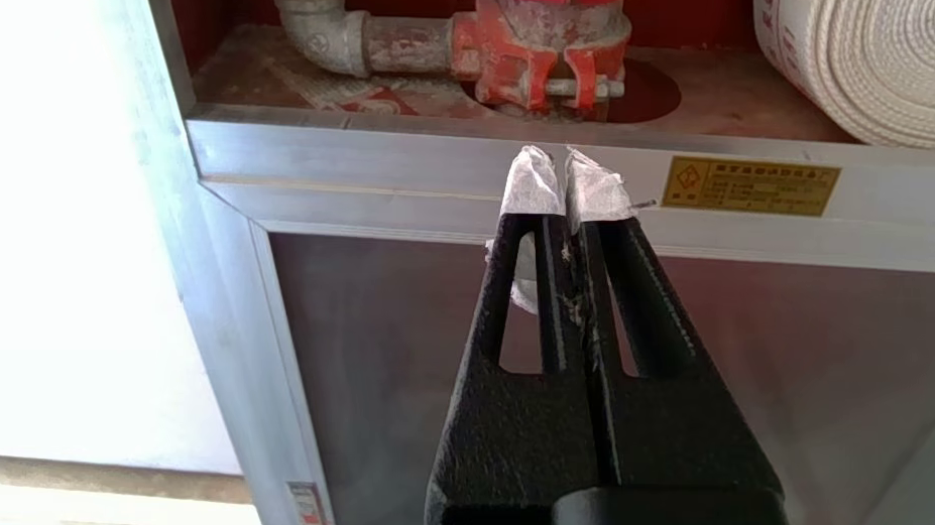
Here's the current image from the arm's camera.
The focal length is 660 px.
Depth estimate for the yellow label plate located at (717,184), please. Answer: Around 14.6in
